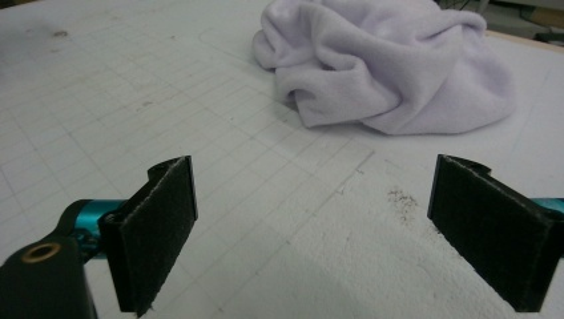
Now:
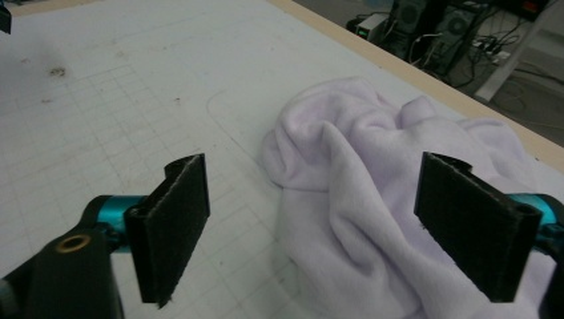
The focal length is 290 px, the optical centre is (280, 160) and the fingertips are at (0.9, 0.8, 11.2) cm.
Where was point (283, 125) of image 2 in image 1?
[268, 15]
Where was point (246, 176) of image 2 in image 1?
[243, 70]
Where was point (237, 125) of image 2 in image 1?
[228, 45]
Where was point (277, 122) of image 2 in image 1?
[262, 16]
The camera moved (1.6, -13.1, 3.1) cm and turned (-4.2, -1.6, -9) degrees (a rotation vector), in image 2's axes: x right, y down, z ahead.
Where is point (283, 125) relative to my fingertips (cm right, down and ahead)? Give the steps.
In image 1: (268, 15)
Lens distortion: small
With the camera's turn undone = (268, 15) rotated by (4.2, 1.6, 9) degrees = (301, -12)
Disparity in y = -12 - 125 = -137 px
Pixels from centre = -12 - 160 = -172 px
Depth = (focal length * move down - pixels from centre * move ahead) / disparity = (290 * (-13.1) - (-172) * 3.1) / (-137) = (-3799 - (-533.2)) / (-137) = -3265.8 / (-137) = 23.8 cm
Right of the camera = (x - centre x) * depth / focal length = (283 - 280) * 23.8 / 290 = 0.2 cm
Down from the camera = (y - centre y) * depth / focal length = (125 - 160) * 23.8 / 290 = -2.9 cm
From the fingertips = (right, down, depth) - fingertips = (0.2, -2.9, 23.8) - (0.9, 0.8, 11.2) = (-0.7, -3.7, 12.6) cm
Would closing now pinch that exact spot? no
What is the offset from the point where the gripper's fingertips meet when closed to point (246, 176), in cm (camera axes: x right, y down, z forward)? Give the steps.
In image 1: (243, 70)
Lens distortion: small
With the camera's turn undone = (243, 70) rotated by (4.2, 1.6, 9) degrees = (267, 42)
Disparity in y = 42 - 176 = -134 px
Pixels from centre = 42 - 160 = -118 px
Depth = (focal length * move down - pixels from centre * move ahead) / disparity = (290 * (-13.1) - (-118) * 3.1) / (-134) = (-3799 - (-365.8)) / (-134) = -3433.2 / (-134) = 25.6 cm
Right of the camera = (x - centre x) * depth / focal length = (246 - 280) * 25.6 / 290 = -3.0 cm
Down from the camera = (y - centre y) * depth / focal length = (176 - 160) * 25.6 / 290 = 1.4 cm
From the fingertips = (right, down, depth) - fingertips = (-3.0, 1.4, 25.6) - (0.9, 0.8, 11.2) = (-3.9, 0.6, 14.4) cm
Would closing now pinch that exact spot? no
